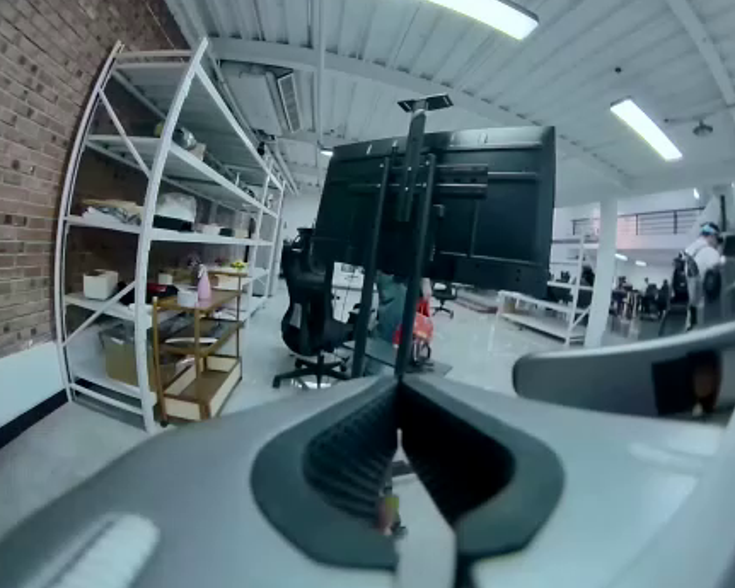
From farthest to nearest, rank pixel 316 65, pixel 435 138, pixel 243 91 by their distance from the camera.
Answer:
pixel 243 91
pixel 316 65
pixel 435 138

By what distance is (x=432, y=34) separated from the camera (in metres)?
1.357

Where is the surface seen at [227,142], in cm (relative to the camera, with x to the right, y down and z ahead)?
(-124.4, -126.1, 185.2)

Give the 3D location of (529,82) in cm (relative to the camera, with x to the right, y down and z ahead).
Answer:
(148.4, -190.8, 159.6)

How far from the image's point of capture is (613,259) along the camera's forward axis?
3154 mm

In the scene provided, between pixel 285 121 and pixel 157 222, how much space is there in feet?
8.180

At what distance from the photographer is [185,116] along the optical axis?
138.9 cm

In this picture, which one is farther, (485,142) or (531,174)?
(485,142)

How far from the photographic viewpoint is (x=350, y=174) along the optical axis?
1279 mm

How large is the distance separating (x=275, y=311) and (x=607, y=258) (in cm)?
541.2

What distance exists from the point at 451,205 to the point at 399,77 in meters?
1.904

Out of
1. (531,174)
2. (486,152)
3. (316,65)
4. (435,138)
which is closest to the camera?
(531,174)

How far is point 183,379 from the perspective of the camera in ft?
4.751

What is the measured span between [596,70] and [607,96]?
1.314 feet

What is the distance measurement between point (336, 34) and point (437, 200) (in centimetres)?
194.2

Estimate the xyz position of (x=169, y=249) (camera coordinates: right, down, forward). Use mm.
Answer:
(-1782, -335, 2010)

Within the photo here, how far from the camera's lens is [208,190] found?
202.7 cm

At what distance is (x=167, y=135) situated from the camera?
2.862ft

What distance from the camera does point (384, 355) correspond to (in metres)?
1.135

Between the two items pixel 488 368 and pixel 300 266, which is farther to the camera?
pixel 488 368

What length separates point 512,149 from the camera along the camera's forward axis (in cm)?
83.1

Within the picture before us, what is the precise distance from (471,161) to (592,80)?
1991mm
